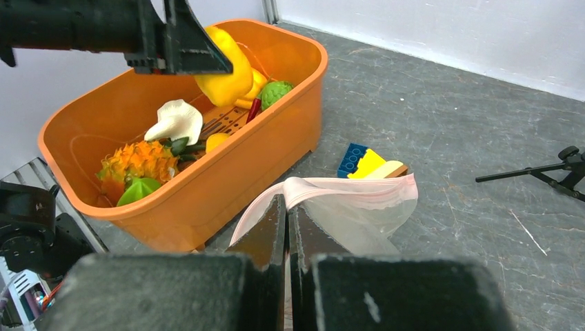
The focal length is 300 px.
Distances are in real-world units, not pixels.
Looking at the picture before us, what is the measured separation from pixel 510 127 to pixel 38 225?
714 millimetres

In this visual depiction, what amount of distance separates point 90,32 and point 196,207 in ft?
0.683

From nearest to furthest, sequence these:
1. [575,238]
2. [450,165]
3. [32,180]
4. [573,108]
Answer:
[575,238] < [450,165] < [573,108] < [32,180]

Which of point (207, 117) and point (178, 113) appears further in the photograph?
point (207, 117)

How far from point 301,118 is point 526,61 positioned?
1.548 ft

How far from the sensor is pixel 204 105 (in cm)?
60.3

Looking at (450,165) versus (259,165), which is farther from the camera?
(450,165)

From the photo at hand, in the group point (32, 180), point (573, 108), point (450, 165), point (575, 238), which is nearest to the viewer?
point (575, 238)

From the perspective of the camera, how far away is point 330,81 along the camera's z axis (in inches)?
25.86

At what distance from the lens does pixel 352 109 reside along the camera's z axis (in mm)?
591

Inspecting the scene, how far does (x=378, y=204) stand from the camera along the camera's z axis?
163 millimetres

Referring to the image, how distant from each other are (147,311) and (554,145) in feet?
2.034

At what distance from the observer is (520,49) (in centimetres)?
55.6

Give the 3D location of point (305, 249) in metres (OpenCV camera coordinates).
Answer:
(0.004, 0.022, 0.080)

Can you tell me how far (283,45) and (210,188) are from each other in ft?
0.919

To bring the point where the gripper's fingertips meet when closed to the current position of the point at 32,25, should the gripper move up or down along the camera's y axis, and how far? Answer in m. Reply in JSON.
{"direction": "up", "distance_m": 0.132}

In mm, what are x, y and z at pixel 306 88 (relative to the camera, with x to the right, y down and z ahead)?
(20, -101, 387)

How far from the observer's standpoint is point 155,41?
0.968 feet

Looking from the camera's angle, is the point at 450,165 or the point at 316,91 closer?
the point at 316,91

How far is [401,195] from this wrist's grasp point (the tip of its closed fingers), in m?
0.071

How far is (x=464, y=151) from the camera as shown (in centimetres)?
48.8

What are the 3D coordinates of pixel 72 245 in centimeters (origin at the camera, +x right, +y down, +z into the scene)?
(-31.7, 11.5, 42.7)

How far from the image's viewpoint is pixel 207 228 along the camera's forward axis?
16.08 inches

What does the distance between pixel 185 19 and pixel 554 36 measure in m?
0.607

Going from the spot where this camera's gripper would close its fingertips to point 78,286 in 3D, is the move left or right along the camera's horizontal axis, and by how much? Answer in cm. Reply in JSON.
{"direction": "left", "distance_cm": 2.1}

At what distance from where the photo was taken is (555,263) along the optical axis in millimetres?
364

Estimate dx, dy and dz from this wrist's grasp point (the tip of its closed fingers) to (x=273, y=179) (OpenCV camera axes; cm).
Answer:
(-2.6, 0.4, 32.6)
